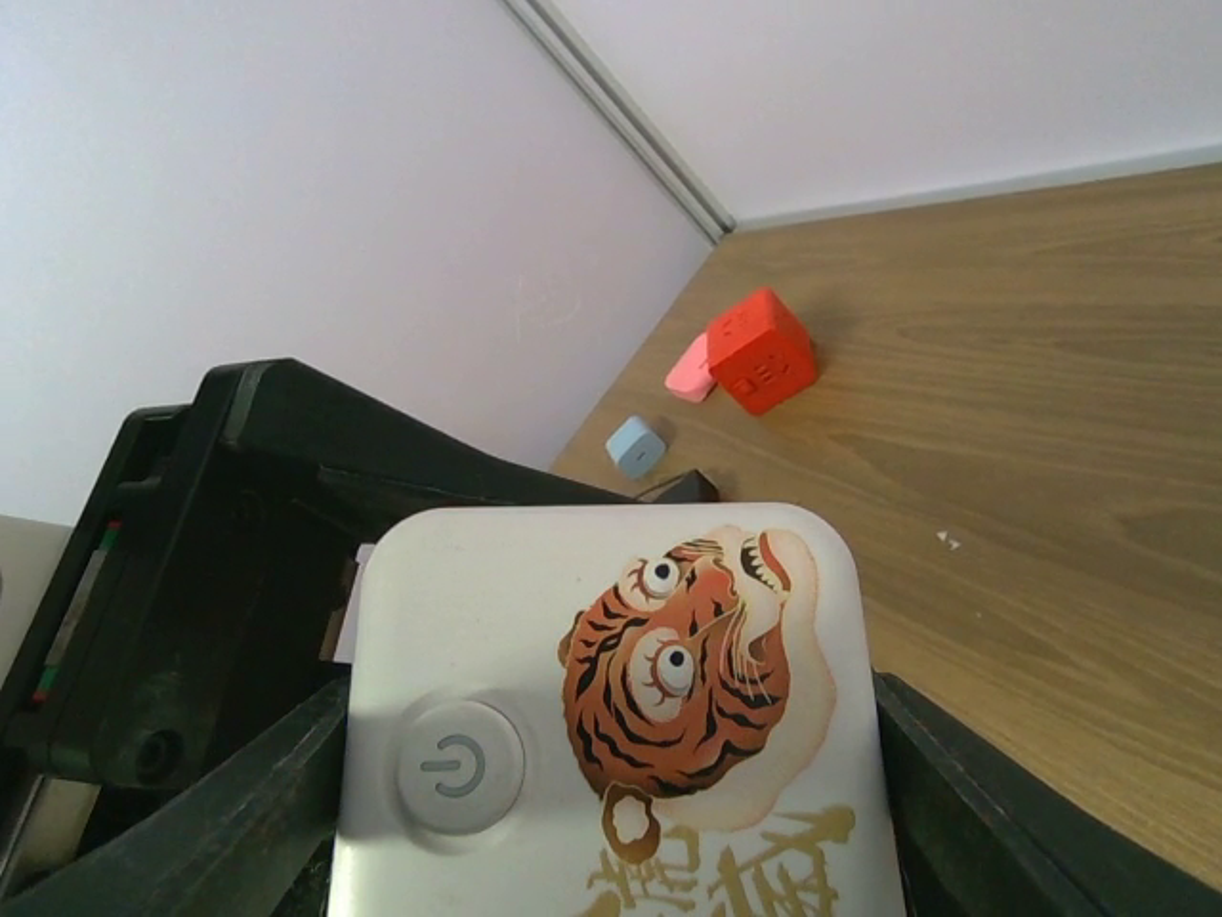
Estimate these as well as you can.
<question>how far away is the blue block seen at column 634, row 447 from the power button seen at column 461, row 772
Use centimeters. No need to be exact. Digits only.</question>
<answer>56</answer>
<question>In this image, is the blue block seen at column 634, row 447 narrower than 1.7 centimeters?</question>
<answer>No</answer>
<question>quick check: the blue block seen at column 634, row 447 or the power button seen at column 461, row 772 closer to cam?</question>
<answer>power button</answer>
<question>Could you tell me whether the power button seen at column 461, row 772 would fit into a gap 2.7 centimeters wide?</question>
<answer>Yes</answer>
